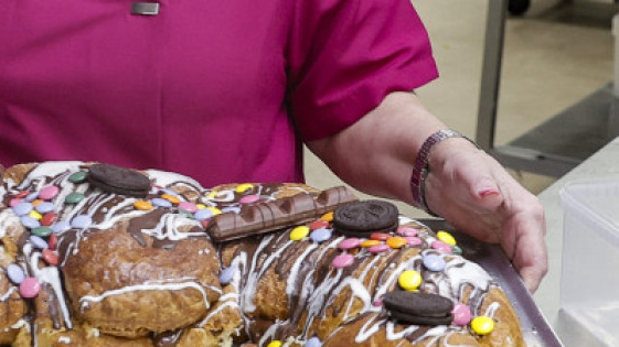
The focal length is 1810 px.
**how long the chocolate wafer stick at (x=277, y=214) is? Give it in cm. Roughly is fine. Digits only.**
10

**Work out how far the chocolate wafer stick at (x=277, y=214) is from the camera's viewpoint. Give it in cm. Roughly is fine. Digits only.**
120

